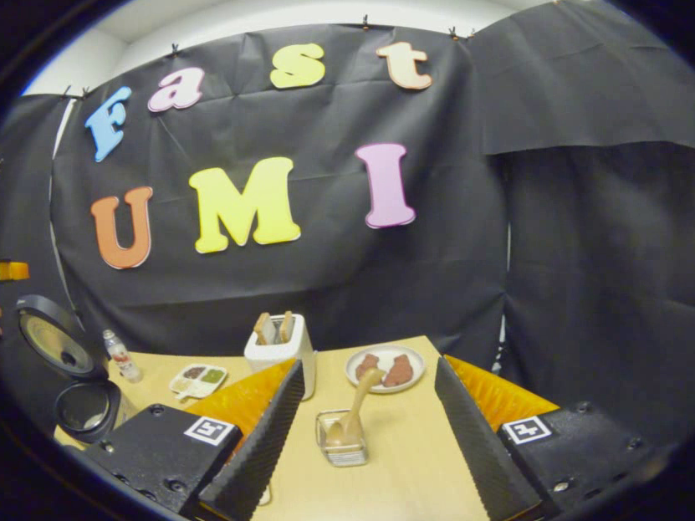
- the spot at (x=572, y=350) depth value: 60.1 cm.
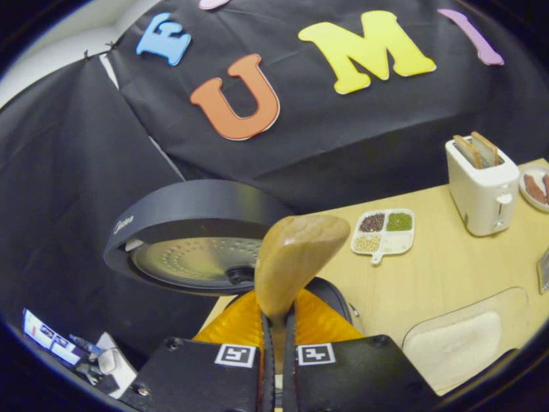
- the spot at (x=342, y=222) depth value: 8.2 cm.
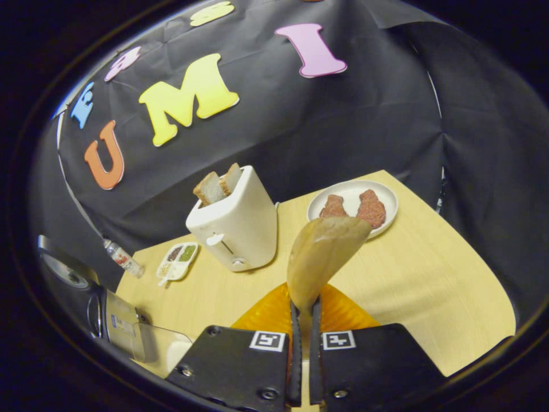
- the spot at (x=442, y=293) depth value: 14.4 cm.
